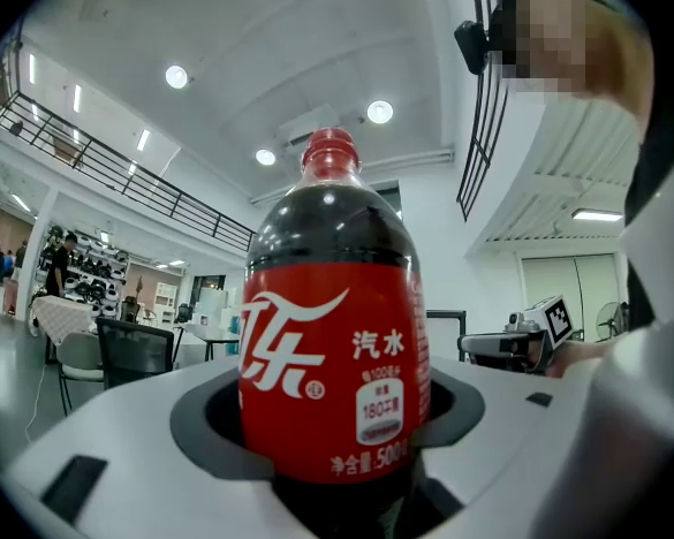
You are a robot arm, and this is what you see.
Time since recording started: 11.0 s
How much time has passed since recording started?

11.0 seconds have passed since recording started.

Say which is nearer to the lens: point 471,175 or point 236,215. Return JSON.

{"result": "point 471,175"}

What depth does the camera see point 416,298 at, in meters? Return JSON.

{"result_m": 0.07}

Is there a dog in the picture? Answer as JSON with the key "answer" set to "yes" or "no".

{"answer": "no"}

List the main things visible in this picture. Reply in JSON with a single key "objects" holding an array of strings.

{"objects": ["bottle", "chairs", "tables", "railings", "ceiling lights", "fan", "black-and-white square marker", "people"]}

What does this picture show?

A dark soda bottle with a red label and red cap stands close to the camera in a large white room with railings, chairs and tables behind it.

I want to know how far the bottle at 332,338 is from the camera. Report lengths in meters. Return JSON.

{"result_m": 0.05}

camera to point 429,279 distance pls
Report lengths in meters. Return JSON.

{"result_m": 3.28}

